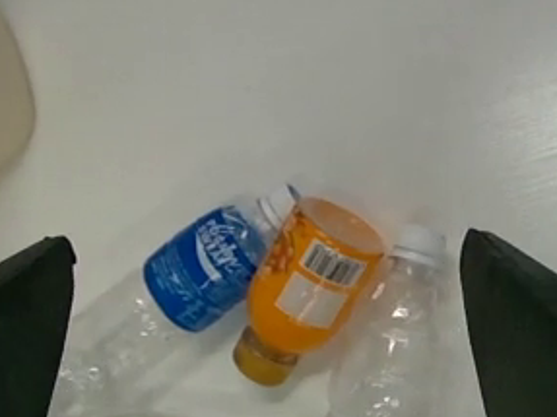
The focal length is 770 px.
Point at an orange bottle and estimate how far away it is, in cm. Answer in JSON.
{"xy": [321, 262], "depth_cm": 44.9}
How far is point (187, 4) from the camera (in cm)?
63.0
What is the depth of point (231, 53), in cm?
59.9
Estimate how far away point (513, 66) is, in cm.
49.9
